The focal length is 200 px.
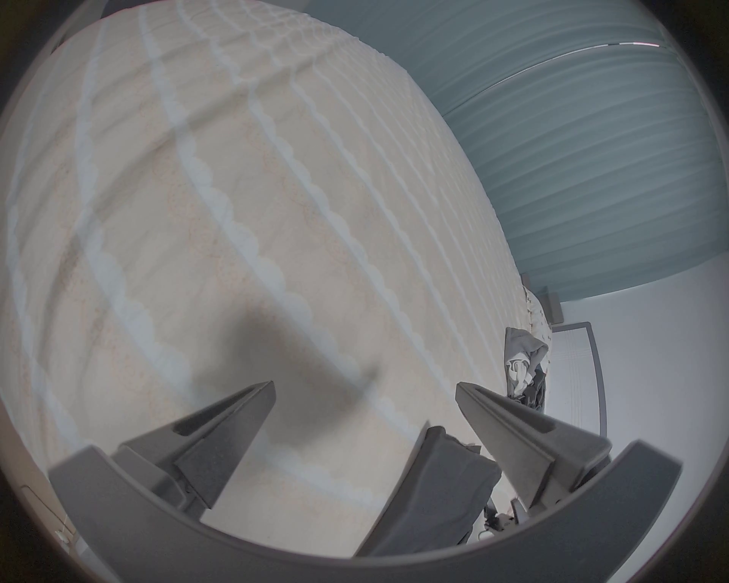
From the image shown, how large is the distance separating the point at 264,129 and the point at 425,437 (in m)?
0.342

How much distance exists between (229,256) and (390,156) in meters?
0.261

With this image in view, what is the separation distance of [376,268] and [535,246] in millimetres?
1638

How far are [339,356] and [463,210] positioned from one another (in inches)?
18.49

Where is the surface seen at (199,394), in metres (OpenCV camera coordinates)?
(-0.086, 0.054, 0.077)

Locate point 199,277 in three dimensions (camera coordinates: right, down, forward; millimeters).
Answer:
(-91, -8, 91)

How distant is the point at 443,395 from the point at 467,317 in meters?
0.146

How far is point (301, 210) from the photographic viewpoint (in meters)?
0.144

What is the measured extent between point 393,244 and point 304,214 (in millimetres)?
102

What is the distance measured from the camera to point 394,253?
0.678 feet

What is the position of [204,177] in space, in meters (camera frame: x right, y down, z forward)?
(-0.105, -0.075, 0.097)

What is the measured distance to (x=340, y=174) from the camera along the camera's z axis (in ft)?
0.591

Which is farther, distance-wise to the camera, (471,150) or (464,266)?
(471,150)

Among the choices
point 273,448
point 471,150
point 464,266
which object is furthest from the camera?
point 471,150

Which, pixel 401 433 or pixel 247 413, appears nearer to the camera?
pixel 247 413

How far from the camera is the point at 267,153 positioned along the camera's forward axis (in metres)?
0.131

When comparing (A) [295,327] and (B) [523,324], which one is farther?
(B) [523,324]

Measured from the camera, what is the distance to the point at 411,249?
230mm

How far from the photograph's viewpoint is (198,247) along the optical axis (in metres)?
0.092

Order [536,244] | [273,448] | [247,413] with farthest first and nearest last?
1. [536,244]
2. [273,448]
3. [247,413]

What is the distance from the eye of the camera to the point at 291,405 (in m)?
0.108

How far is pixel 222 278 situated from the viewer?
9.9 centimetres

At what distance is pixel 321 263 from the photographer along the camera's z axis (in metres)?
0.147
